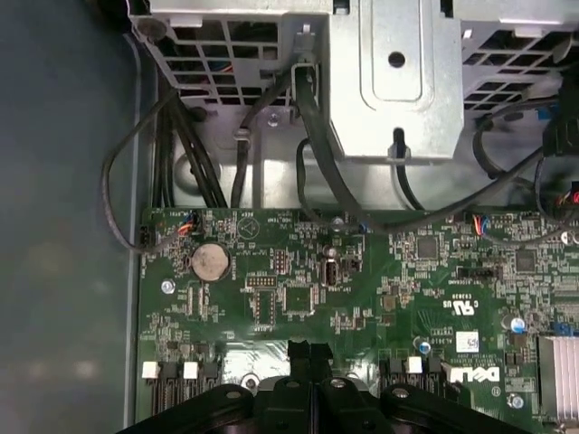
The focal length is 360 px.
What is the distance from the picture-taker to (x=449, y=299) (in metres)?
0.206

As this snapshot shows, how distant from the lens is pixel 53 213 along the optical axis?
13.0 cm

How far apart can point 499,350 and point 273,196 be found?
16.0 centimetres

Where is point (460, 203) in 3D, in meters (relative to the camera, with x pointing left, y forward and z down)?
(-0.096, 0.199, -0.010)

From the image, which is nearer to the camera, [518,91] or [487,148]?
[518,91]

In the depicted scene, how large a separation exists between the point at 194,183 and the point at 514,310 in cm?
20.5

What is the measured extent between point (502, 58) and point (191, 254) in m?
0.180

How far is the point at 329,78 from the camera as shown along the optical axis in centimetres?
12.8

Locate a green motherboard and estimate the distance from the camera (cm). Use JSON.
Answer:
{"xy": [362, 298], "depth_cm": 20.4}

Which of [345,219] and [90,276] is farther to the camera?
[345,219]

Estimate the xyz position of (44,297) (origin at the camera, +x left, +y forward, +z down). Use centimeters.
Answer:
(8.7, 12.5, 2.7)

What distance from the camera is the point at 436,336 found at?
0.669ft

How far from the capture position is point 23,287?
0.377 feet

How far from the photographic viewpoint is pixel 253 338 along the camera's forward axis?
20.1cm

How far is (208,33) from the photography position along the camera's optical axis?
0.144 meters

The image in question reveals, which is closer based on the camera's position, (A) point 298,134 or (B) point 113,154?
(B) point 113,154

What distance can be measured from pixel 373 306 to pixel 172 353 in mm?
116

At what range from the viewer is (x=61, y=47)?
0.438 feet
